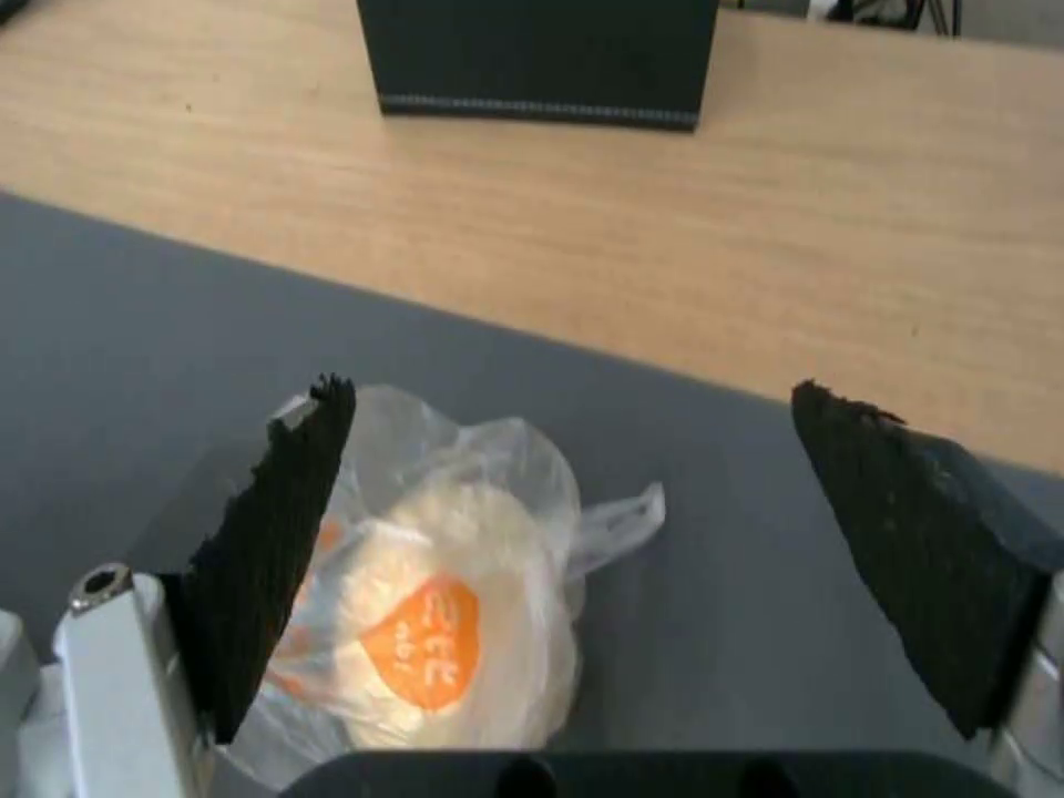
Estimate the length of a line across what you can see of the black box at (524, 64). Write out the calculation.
Actual size ≈ 19.3 cm
Edges: (371, 64), (707, 64)
Size in pixels = 707 − 371 = 336 px
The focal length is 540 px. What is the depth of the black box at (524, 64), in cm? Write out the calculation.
Distance = focal length × actual size / size in pixels = 540 × 19.3 / 336 = 31.0 cm
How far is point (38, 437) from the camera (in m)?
0.24
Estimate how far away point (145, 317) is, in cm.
26.8
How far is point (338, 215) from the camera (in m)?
0.30
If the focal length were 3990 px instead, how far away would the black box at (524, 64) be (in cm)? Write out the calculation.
Distance = focal length × actual size / size in pixels = 3990 × 19.3 / 336 = 229.2 cm
